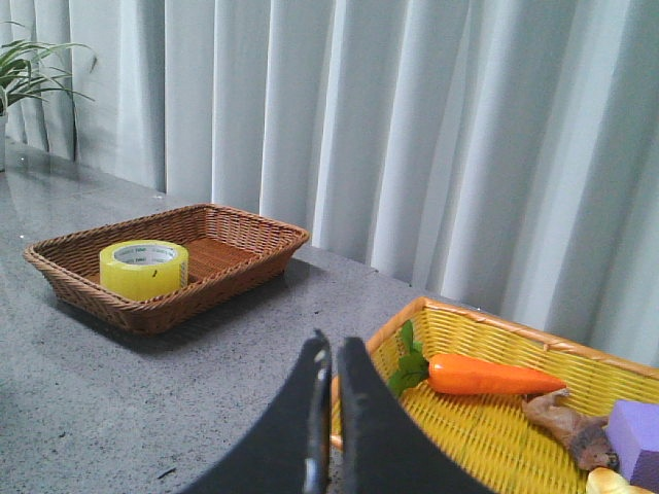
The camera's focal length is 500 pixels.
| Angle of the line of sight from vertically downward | 69 deg |
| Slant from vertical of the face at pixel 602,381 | 24 deg |
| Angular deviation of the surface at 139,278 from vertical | 17 deg |
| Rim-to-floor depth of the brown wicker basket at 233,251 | 56 millimetres |
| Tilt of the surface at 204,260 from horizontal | 1 deg |
